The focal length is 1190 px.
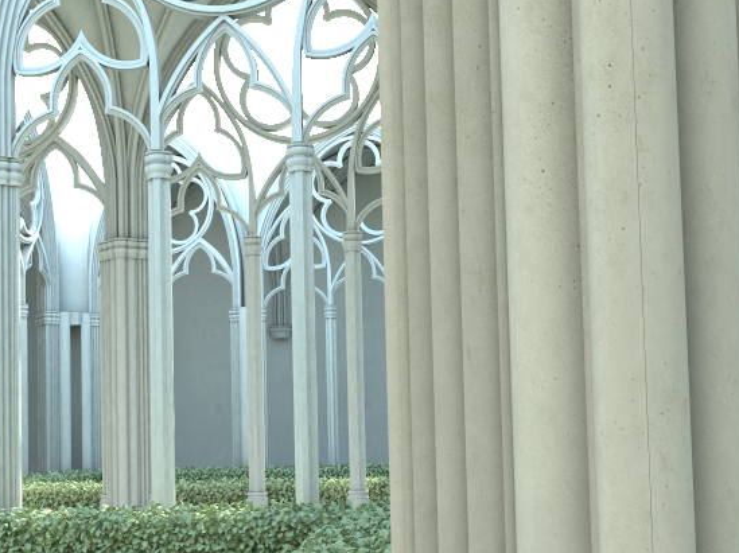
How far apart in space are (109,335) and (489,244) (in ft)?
45.7

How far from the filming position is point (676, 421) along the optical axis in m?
1.53

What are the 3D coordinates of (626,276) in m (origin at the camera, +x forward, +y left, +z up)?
(1.55, -0.33, 0.00)

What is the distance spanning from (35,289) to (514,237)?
2811cm

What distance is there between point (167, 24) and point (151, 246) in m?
5.15

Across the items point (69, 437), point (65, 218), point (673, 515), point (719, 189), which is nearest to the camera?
point (673, 515)

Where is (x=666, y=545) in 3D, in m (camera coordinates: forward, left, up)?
(1.50, -0.38, -0.34)

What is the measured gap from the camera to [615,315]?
1.55 metres

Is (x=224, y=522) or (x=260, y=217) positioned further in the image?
(x=260, y=217)

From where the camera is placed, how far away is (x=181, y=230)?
28.4 m

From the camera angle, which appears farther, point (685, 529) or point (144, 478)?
point (144, 478)

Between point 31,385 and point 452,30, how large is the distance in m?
27.8

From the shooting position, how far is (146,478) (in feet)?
49.1

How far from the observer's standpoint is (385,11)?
1.93 meters

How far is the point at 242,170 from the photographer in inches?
609

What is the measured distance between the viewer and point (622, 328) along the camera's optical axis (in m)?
1.55

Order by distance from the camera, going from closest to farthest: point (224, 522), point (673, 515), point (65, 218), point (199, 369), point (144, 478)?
point (673, 515) → point (224, 522) → point (144, 478) → point (65, 218) → point (199, 369)

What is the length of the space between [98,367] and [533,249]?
23.0m

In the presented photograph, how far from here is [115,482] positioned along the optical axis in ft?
48.7

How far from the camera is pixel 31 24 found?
11.0 meters

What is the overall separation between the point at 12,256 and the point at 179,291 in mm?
17578

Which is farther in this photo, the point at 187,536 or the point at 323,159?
the point at 323,159

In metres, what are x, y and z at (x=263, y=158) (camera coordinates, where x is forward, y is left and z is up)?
(25.56, 2.27, 2.51)
